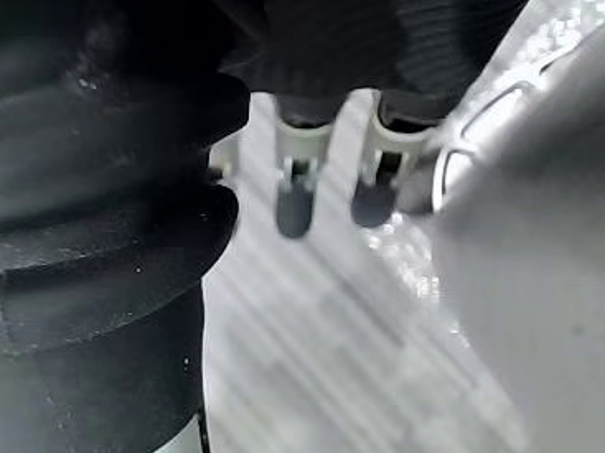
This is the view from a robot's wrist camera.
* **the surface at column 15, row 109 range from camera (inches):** 1.7
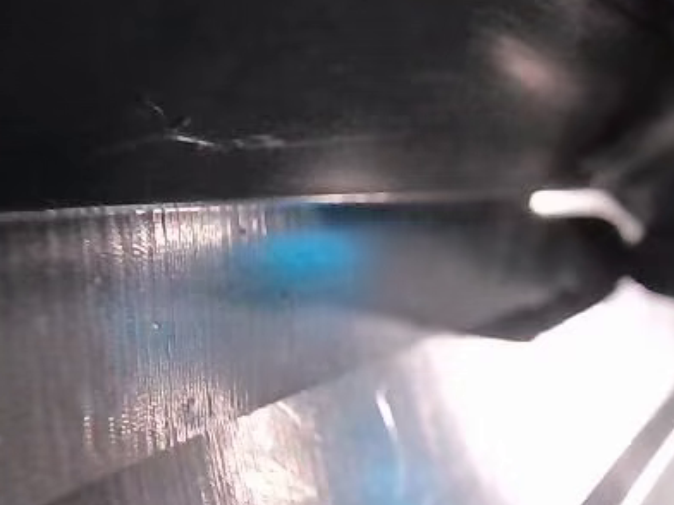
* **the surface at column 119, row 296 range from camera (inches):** 2.7
